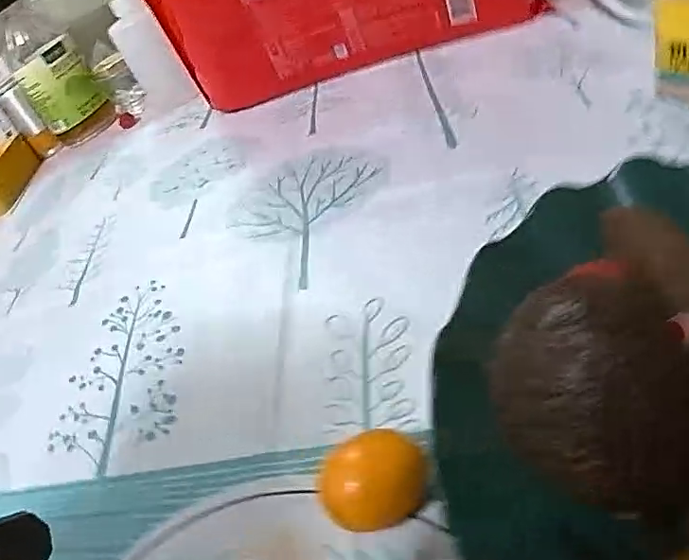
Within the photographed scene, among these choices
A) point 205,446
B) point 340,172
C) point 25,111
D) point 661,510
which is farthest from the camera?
point 25,111

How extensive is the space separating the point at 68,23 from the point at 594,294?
58.9 cm

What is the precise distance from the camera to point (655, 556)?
0.135 m

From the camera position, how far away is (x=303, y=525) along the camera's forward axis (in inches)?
7.43

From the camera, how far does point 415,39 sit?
432mm

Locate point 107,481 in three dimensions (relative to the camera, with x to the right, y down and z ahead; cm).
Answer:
(-10.8, 8.6, 23.2)

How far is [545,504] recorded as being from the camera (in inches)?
6.06

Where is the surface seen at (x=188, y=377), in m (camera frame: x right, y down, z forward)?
(-0.073, 0.044, 0.261)

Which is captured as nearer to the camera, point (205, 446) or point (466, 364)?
point (466, 364)

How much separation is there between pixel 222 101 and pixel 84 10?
22.9 cm

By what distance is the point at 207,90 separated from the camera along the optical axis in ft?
1.483

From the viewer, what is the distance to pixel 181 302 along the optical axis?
30.4cm

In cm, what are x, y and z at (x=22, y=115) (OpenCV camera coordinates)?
(-35.4, -20.7, 56.7)

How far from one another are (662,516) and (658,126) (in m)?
0.242

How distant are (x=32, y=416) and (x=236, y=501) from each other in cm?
15.7

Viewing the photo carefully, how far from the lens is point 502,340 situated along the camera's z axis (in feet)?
0.526

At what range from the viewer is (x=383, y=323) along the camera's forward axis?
0.244m

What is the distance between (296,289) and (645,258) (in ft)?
0.521

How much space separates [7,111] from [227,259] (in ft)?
1.459

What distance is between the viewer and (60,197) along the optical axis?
0.491 m

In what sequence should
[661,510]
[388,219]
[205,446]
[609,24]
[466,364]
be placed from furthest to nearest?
[609,24], [388,219], [205,446], [466,364], [661,510]

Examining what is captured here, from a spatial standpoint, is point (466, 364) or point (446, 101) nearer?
point (466, 364)

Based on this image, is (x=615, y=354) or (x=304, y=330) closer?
(x=615, y=354)
